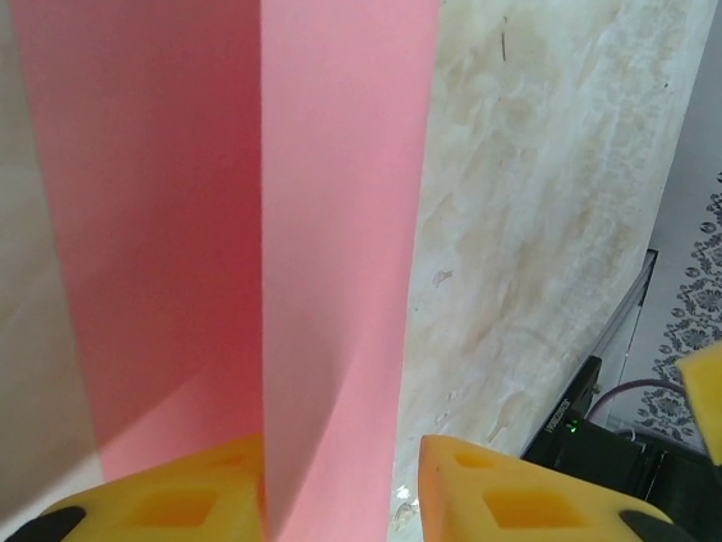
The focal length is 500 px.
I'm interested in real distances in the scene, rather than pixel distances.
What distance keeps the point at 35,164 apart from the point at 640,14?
11.97 inches

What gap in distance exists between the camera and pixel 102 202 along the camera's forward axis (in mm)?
78

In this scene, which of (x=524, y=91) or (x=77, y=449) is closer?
(x=77, y=449)

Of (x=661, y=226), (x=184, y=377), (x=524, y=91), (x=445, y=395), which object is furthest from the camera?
(x=661, y=226)

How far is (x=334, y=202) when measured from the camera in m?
0.09

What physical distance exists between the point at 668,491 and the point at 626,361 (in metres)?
0.40

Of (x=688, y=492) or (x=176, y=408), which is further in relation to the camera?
(x=688, y=492)

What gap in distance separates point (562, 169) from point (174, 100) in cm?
21.2

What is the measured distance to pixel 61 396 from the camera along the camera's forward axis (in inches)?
3.25

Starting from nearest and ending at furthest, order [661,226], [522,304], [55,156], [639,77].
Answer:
[55,156]
[522,304]
[639,77]
[661,226]

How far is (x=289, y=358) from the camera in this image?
8.5 centimetres

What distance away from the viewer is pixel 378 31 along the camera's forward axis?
94mm

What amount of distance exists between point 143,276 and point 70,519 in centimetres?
4.0

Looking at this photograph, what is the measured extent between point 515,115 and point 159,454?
16.1cm

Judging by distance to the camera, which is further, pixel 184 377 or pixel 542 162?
pixel 542 162

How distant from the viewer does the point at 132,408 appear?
0.307 ft

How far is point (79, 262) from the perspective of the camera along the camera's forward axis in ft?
0.26

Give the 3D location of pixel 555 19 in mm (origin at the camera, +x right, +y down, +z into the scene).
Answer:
(72, -93, 187)

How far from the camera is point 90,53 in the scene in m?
0.07

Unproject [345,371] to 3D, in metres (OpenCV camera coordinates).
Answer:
(-0.003, 0.022, 0.109)

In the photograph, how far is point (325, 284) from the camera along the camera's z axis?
3.63 inches

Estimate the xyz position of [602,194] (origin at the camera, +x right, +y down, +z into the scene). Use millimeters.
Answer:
(154, -48, 323)
